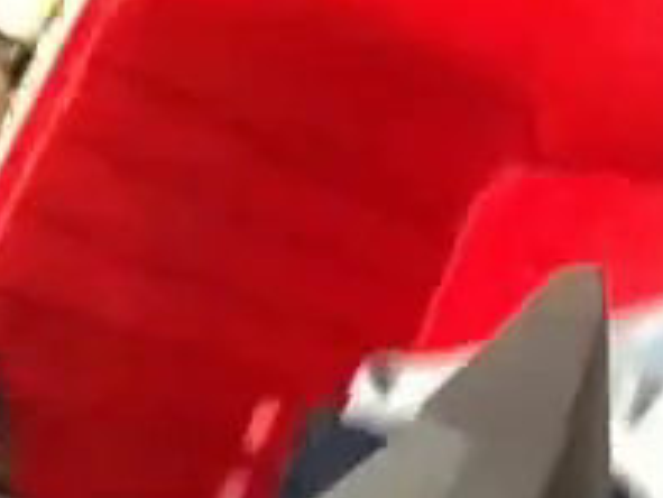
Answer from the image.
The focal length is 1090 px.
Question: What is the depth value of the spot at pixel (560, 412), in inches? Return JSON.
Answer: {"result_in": 2.8}

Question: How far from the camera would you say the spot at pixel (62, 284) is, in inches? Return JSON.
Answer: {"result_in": 16.4}

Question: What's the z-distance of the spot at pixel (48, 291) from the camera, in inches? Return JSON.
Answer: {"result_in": 16.3}

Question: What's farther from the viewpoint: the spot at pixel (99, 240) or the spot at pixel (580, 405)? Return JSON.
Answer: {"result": "spot at pixel (99, 240)"}

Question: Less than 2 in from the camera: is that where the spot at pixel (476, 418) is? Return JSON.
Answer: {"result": false}

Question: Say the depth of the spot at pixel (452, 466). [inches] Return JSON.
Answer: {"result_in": 2.6}

